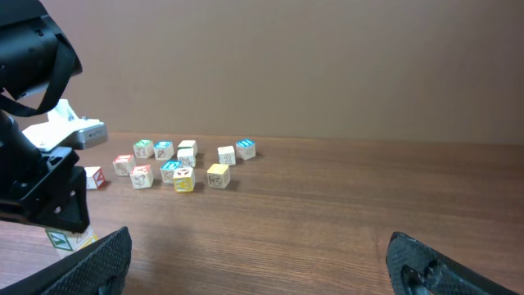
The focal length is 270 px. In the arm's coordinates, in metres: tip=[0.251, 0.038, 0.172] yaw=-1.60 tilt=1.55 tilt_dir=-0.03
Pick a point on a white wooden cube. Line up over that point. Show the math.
White wooden cube: pixel (141, 172)
Going straight down, the gripper lands: below the image
Gap right in the image: about -0.215 m
Gap up in the image: about 0.323 m
Image right, in the arm's axes = (cos(yaw), sin(yaw)) = (cos(-1.60), sin(-1.60)) = (-0.029, -1.000)
Image up, in the arm's axes = (-sin(yaw), cos(yaw)) = (1.000, -0.029)
Move = gap right * image right + gap up * image up = -0.215 * (-0.029, -1.000) + 0.323 * (1.000, -0.029) = (0.329, 0.206) m
Target = tip + move = (0.251, 0.038) + (0.329, 0.206) = (0.580, 0.244) m
Length of the move = sqrt(0.329^2 + 0.206^2) = 0.388 m
Lined up before moving (within 0.02 m)? 0.388 >= 0.02, so no
